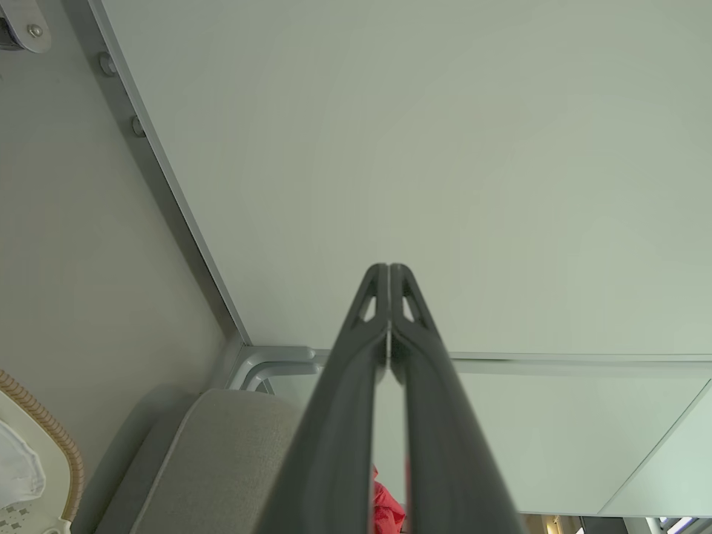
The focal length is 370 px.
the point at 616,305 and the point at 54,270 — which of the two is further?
the point at 616,305

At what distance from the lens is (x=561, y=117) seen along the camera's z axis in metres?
0.482

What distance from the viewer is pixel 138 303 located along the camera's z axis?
0.670m

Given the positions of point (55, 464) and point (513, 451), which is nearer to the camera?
point (55, 464)

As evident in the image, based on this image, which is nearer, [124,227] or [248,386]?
[124,227]

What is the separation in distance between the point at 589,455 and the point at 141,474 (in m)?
1.143

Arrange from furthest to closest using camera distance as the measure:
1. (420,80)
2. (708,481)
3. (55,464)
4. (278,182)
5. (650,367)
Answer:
(708,481), (650,367), (278,182), (420,80), (55,464)

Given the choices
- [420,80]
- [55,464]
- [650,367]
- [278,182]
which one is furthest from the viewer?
[650,367]

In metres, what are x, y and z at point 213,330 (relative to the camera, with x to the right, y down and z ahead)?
(-0.347, 0.155, 0.910)

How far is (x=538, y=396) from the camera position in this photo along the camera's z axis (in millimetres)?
893

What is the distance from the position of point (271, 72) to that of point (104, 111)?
0.995ft

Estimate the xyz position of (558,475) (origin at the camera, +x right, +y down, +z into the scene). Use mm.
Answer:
(653, 672, 1122)

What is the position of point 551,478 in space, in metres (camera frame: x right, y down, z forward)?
(0.639, 0.695, 1.143)

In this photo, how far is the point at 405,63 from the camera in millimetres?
479

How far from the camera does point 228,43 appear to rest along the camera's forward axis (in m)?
0.495

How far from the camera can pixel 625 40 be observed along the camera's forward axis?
1.338 feet

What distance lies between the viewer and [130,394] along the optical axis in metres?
0.650

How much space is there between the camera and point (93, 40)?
561 millimetres

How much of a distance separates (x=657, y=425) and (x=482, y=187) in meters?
0.856

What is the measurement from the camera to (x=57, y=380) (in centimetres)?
52.0

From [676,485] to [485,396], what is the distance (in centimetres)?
77.4

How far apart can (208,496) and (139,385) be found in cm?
24.8

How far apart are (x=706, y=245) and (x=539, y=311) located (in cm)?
30.1
